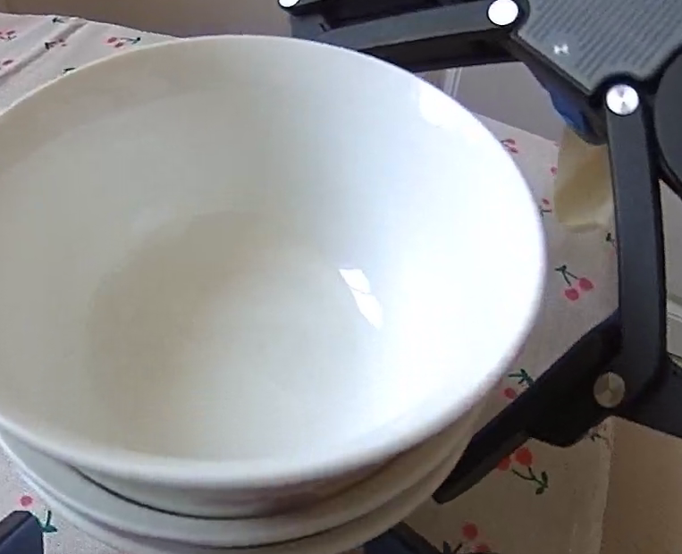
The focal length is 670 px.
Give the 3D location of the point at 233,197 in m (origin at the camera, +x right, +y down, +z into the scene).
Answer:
(-0.025, -0.019, 0.159)

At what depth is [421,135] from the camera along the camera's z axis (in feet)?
0.457

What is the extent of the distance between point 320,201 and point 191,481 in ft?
0.306

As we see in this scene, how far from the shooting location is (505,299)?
0.112 metres

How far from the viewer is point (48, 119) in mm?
132

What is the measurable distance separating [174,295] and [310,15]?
0.326 feet

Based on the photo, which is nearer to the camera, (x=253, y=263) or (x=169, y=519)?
(x=169, y=519)

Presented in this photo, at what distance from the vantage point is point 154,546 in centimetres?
9.9

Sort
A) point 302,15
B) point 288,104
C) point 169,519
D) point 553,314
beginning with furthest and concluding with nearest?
point 553,314 → point 302,15 → point 288,104 → point 169,519

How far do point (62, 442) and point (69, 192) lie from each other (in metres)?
0.076

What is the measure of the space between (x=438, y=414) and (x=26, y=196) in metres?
0.094

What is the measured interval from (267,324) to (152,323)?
27 mm

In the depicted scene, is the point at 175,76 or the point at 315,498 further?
the point at 175,76

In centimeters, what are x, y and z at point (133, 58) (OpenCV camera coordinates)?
(-4.5, -5.1, 14.1)

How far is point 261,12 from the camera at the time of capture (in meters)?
0.709

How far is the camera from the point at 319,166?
15.4 centimetres

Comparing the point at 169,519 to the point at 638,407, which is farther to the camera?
the point at 638,407

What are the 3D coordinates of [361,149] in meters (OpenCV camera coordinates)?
(0.005, -0.029, 0.148)

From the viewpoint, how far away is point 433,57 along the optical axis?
0.174m

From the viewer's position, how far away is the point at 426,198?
0.140m

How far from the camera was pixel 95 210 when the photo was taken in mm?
142

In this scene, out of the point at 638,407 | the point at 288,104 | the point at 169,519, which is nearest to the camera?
the point at 169,519

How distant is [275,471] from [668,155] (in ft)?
0.349
